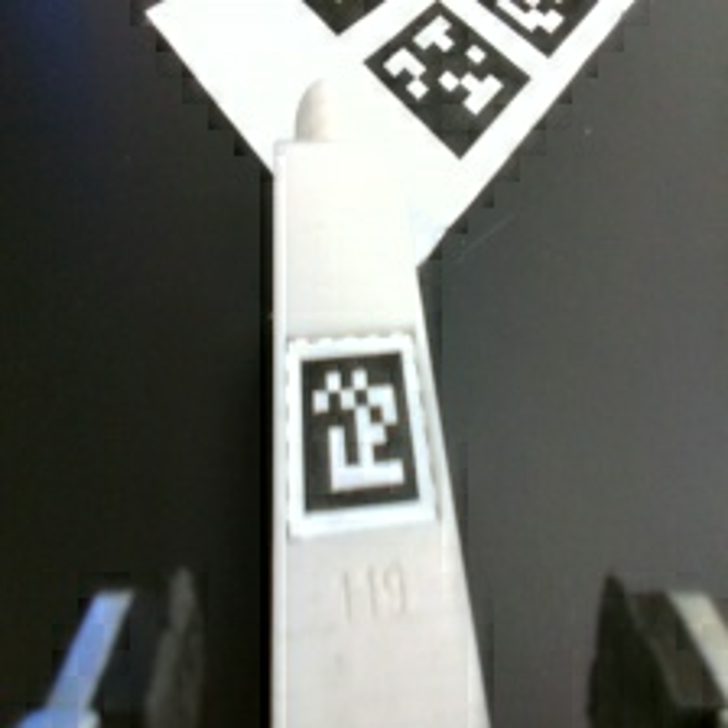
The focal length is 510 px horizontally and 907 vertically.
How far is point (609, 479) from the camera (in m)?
0.13
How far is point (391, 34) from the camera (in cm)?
21.3
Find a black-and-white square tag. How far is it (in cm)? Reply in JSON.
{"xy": [359, 440], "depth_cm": 9.1}
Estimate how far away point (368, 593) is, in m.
0.08
